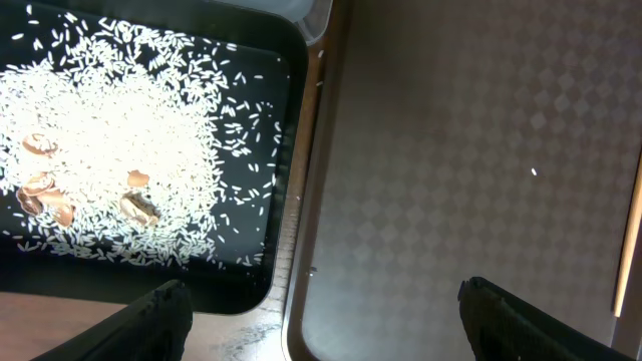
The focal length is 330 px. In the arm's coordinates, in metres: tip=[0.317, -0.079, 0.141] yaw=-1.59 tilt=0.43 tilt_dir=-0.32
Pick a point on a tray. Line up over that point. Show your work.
Tray: pixel (228, 284)
Going straight down, the gripper lands at: (295, 217)
Gap right in the image ≈ -0.048 m
Gap up in the image ≈ -0.049 m
Image right, in the arm's axes = (cos(yaw), sin(yaw)) = (cos(-1.59), sin(-1.59)) = (-0.019, -1.000)
Image up, in the arm's axes = (-sin(yaw), cos(yaw)) = (1.000, -0.019)
Move = gap right × image right + gap up × image up = -0.048 × (-0.019, -1.000) + (-0.049) × (1.000, -0.019) = (-0.048, 0.049) m
Target = tip + move = (0.317, -0.079) + (-0.048, 0.049) = (0.269, -0.030) m
Length of the move = √((-0.048)² + 0.049²) = 0.069 m
Already lined up (within 0.02 m)? 0.069 ≥ 0.02, so no
